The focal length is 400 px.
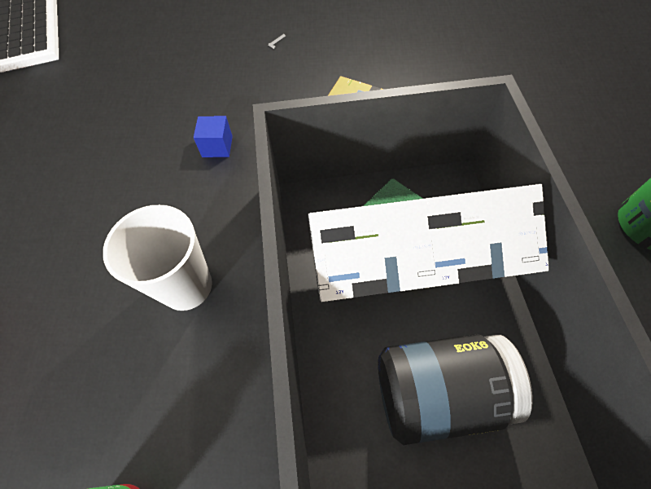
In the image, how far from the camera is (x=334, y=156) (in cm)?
45.8

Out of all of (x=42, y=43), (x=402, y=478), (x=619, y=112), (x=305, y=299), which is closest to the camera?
(x=402, y=478)

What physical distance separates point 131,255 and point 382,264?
23.4 centimetres

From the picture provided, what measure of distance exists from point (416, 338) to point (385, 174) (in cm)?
20.4

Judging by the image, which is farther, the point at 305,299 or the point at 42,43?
the point at 42,43

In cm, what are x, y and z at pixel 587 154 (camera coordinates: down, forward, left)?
(-11.3, 50.5, -32.9)

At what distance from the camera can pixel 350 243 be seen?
0.327 m

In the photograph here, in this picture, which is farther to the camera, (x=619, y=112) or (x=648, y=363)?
(x=619, y=112)

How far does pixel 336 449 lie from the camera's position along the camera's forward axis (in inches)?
13.93

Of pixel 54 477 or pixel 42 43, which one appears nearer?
pixel 54 477

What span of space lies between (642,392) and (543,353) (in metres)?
0.113

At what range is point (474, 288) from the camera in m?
0.421

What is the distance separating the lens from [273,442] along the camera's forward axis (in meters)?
0.360

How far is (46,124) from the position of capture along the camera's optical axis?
1.803ft

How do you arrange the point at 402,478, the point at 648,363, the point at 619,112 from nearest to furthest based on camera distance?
the point at 648,363, the point at 402,478, the point at 619,112

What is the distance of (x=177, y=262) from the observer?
434mm

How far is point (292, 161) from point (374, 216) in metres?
0.168

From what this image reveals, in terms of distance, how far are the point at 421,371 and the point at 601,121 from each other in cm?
44.8

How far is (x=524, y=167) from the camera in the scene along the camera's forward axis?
383 millimetres

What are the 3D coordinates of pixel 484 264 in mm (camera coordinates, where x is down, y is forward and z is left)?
(17, 334, -132)

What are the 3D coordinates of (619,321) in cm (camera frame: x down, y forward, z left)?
(5.5, 28.8, -21.1)

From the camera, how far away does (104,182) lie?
1.644 ft

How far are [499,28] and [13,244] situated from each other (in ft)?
2.397
